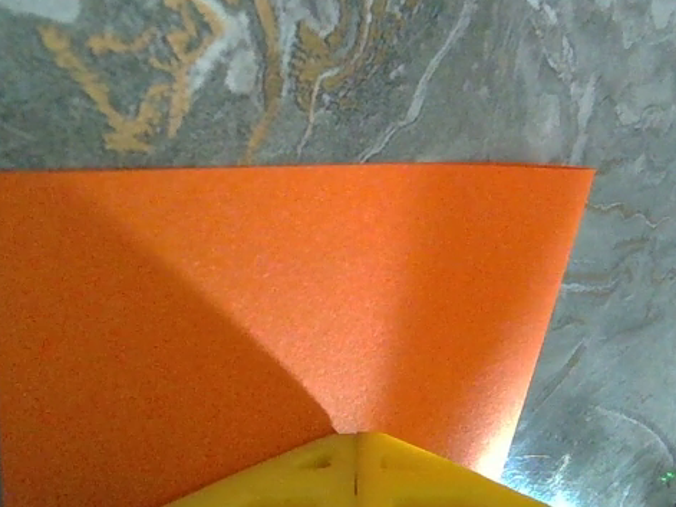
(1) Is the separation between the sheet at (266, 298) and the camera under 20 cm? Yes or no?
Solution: yes
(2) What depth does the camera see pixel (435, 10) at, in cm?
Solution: ~7.4 cm
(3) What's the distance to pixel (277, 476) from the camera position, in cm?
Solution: ~7.5 cm
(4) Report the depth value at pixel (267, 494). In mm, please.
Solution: ~71 mm
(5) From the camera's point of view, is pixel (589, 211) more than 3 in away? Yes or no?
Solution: yes
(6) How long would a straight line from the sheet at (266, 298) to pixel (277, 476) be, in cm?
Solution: ~2.5 cm
